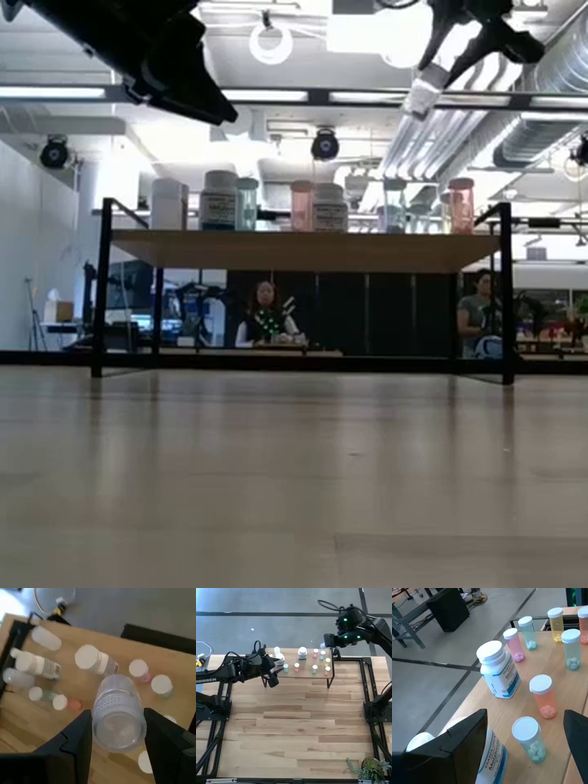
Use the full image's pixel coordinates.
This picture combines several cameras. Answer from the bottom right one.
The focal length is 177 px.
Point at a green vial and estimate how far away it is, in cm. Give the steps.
Location: (529, 740)
Edges: (522, 746), (540, 733)
Apparent size = sqrt((540 - 522)**2 + (746 - 733)**2) = 22 px
True size ~ 2.2 cm
Depth = focal length * true size / apparent size = 177 * 2.2 / 22 = 17.7 cm
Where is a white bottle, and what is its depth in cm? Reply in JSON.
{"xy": [489, 758], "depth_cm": 17.3}
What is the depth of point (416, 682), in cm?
233.1
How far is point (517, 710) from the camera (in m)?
0.26
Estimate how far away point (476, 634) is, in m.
2.76
